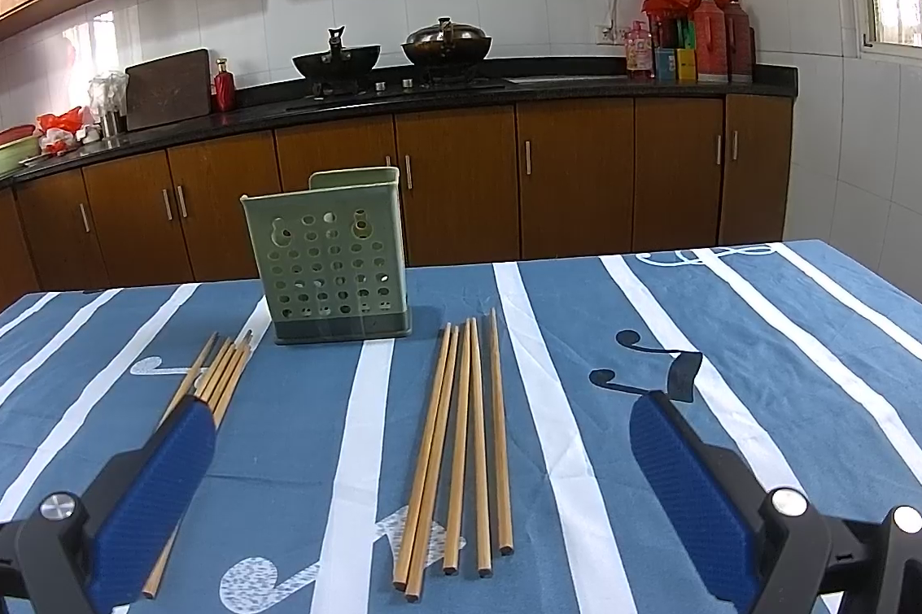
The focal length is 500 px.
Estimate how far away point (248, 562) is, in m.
0.23
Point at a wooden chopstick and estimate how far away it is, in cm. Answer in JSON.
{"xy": [429, 422], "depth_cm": 33.3}
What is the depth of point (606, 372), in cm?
37.4
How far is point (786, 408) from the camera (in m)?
0.29
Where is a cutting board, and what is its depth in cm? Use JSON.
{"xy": [167, 89], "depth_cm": 187.6}
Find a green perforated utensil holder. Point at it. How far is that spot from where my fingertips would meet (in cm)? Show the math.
Where the fingertips would meet: at (429, 398), depth ~ 12.9 cm
Green perforated utensil holder: at (329, 246), depth ~ 42.2 cm
Ahead = object depth - fingertip depth = 42.2 - 12.9 = 29.3 cm
Right of the fingertips ~ -8.2 cm
Down from the fingertips ~ -4.9 cm
Straight-line distance = sqrt(ahead**2 + right**2 + down**2) = sqrt(29.3**2 + (-8.2)**2 + (-4.9)**2) = 30.8 cm
